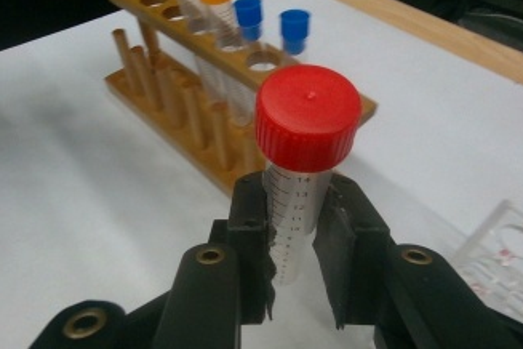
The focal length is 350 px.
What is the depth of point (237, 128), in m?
0.28
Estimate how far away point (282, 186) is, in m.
0.07
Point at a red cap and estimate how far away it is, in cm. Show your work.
Location: (309, 109)
Endpoints: (308, 66), (308, 172)
Size in the image = 172 − 66 = 106 px
Physical size ≈ 1.8 cm
Distance = focal length × physical size ÷ size in the image = 350 × 1.8 ÷ 106 = 5.9 cm
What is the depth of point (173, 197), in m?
0.26
